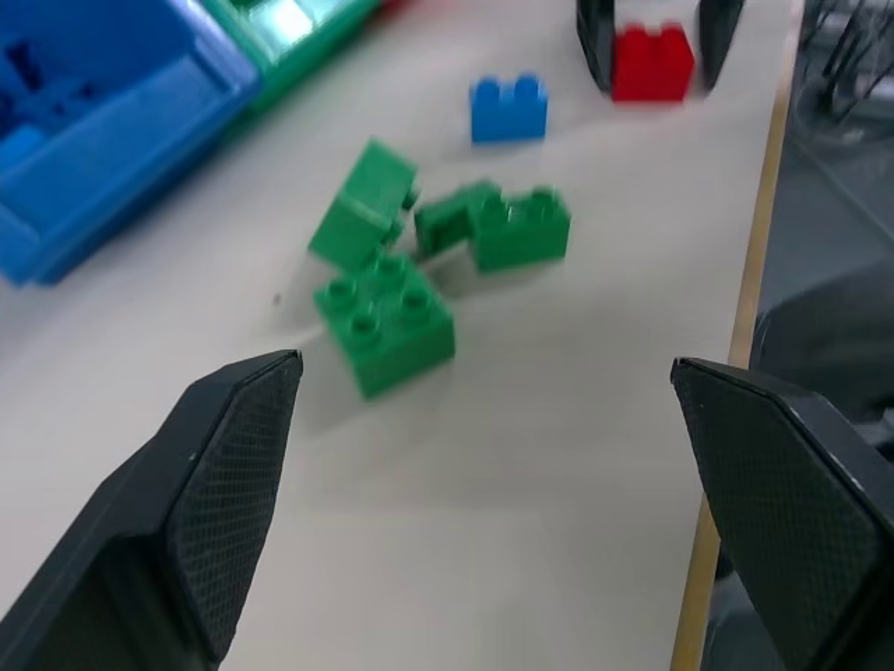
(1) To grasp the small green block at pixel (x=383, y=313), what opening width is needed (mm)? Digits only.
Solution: 31
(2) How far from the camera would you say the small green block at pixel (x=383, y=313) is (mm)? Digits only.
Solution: 158
